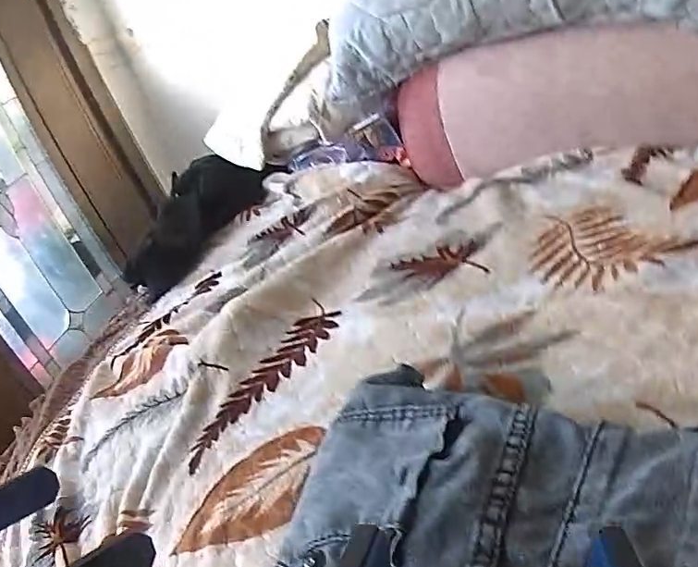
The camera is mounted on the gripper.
**At what distance from the camera does the spot at pixel (x=525, y=67) appear? Answer in cm.**
around 69.3 cm

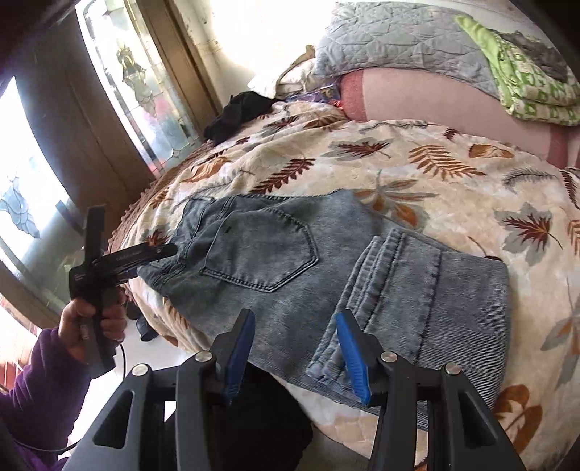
**At what distance from the camera does the leaf-patterned blanket at pixel (x=417, y=174) appear? Answer in cm.**
around 33.0 cm

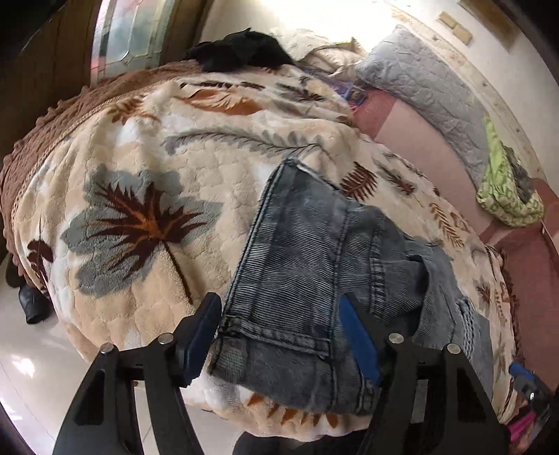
**At what distance from the camera does the jeans at pixel (x=307, y=280) appear? Answer in cm.**
around 14.0 cm

